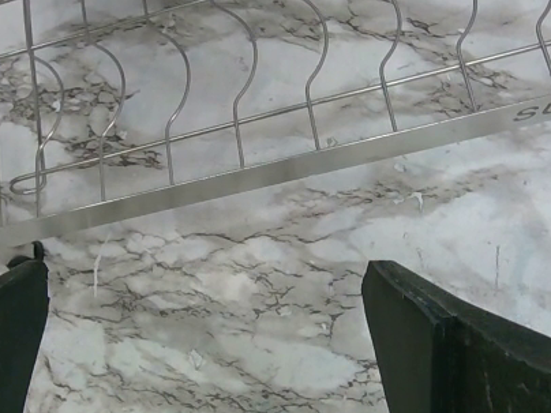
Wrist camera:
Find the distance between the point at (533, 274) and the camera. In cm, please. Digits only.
28.6
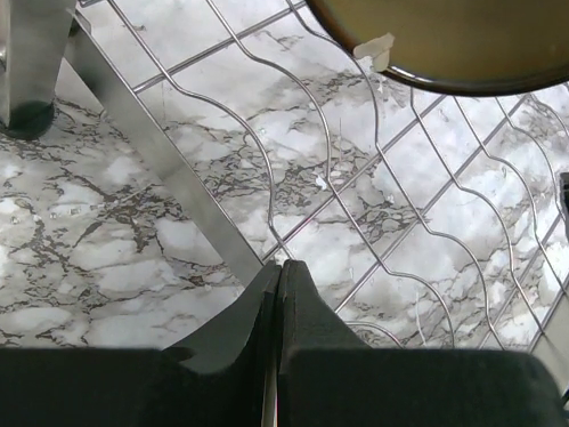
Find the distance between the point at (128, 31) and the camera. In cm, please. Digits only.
22.0
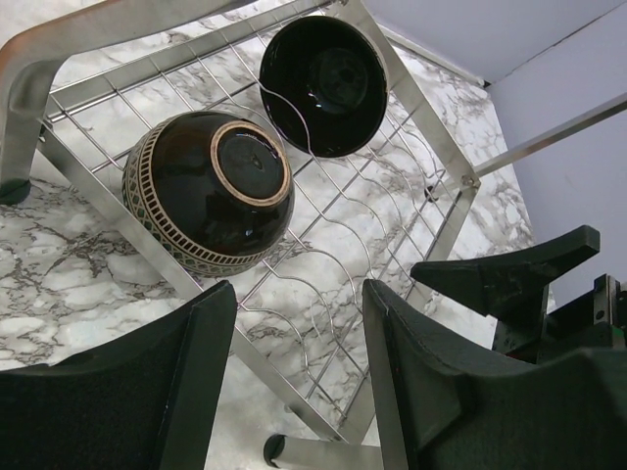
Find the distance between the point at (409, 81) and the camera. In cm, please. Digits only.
45.4
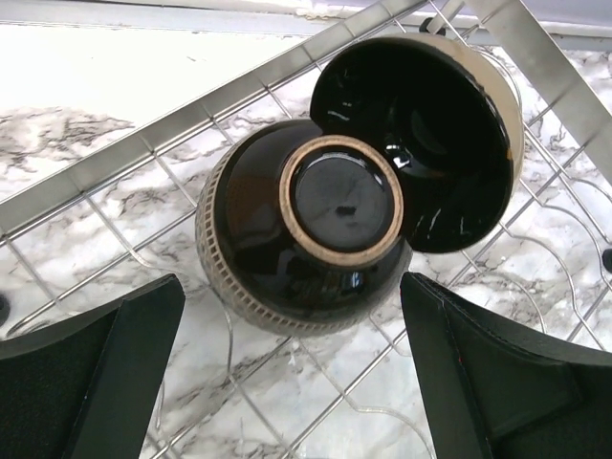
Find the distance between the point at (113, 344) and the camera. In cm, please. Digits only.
9.6
